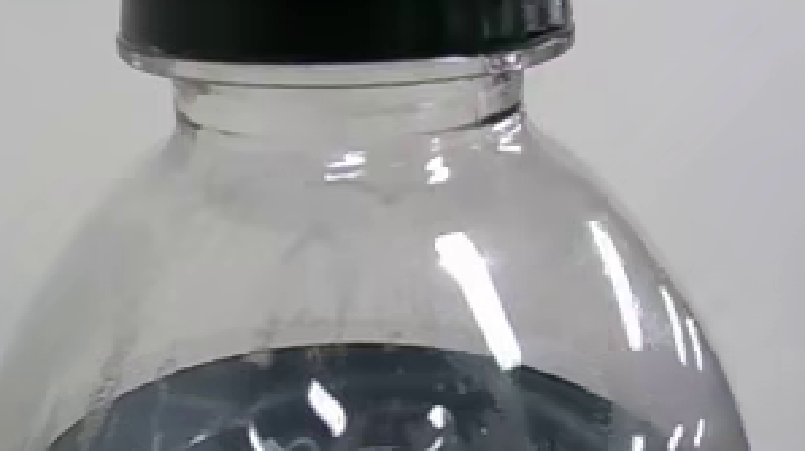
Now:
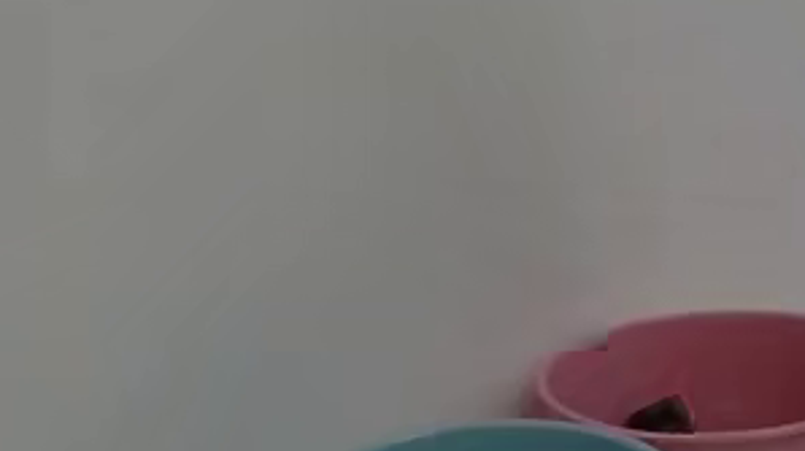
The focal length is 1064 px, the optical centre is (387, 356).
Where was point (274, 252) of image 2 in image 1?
out of view
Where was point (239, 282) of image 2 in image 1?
out of view
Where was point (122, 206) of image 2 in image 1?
out of view
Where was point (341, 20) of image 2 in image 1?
out of view
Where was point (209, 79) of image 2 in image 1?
out of view
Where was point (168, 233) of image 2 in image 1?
out of view
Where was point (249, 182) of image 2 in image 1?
out of view
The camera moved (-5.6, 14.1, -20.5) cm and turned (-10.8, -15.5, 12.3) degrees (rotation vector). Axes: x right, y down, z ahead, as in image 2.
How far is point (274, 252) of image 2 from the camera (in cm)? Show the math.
In image 1: out of view, so can't triangulate
Estimated depth ≈ 42.5 cm
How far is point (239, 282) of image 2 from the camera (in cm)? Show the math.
In image 1: out of view, so can't triangulate
Estimated depth ≈ 41.7 cm
